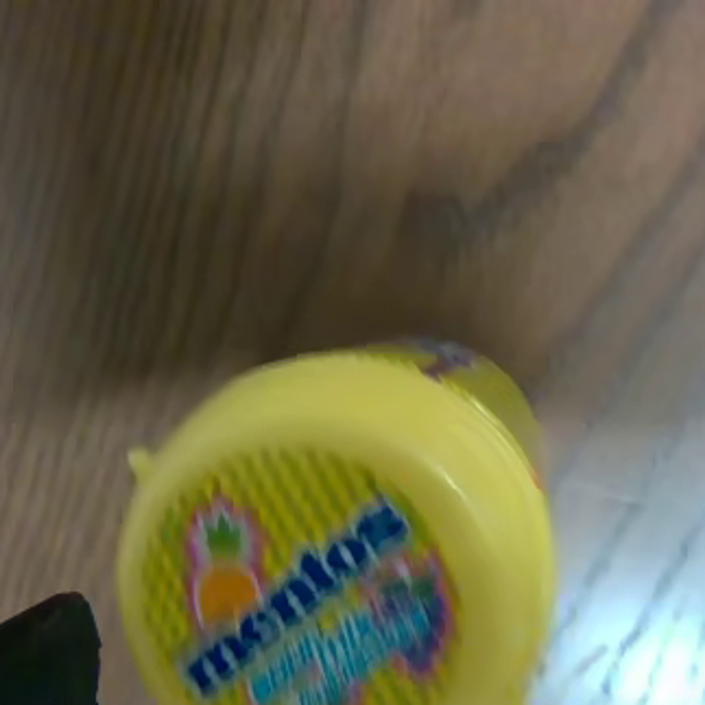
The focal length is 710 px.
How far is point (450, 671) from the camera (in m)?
0.078
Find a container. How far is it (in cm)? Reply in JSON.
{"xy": [337, 557], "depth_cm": 7.8}
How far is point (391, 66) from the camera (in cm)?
16.2
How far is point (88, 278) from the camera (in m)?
0.178
